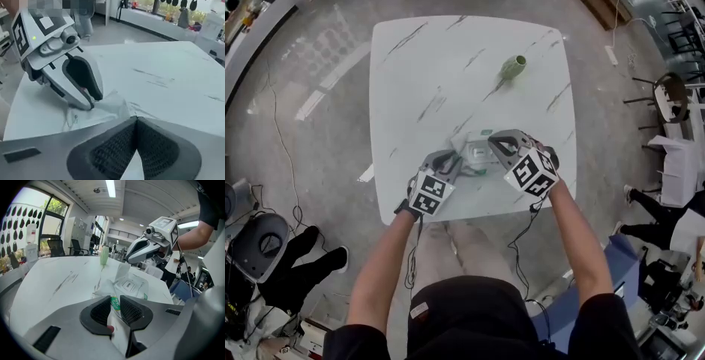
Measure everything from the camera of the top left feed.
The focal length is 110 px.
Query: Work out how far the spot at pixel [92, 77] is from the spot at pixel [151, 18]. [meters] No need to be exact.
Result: 2.48 m.
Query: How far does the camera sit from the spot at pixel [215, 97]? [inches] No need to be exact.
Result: 9 in.
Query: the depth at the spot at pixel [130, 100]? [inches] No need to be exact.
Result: 10 in.
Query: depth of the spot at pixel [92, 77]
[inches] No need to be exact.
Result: 8 in.
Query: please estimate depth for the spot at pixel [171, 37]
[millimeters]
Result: 1908 mm.
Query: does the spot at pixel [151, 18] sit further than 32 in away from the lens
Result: Yes.
